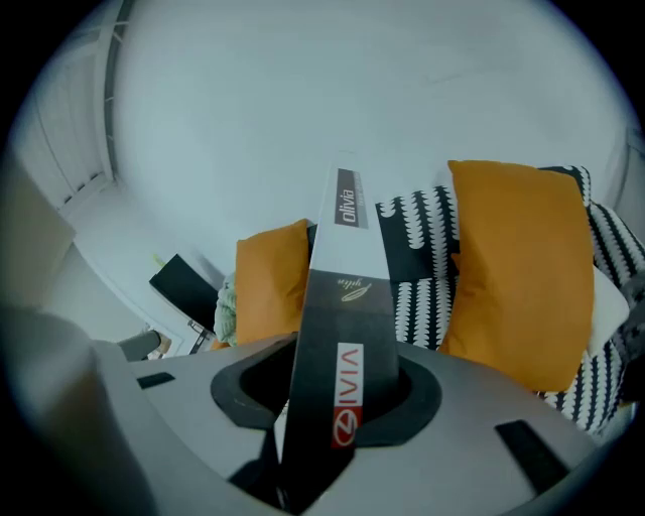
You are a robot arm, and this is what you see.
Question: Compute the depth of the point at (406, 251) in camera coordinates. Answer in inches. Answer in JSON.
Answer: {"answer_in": 18.0}

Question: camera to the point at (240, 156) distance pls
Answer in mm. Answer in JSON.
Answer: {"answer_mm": 490}

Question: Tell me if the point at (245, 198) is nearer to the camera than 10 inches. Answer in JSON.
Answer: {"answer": false}

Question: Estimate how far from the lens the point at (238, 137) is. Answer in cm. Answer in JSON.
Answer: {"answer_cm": 43.1}

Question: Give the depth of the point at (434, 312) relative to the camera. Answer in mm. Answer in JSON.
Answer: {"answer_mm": 393}

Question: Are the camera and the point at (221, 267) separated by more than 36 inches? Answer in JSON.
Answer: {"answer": true}

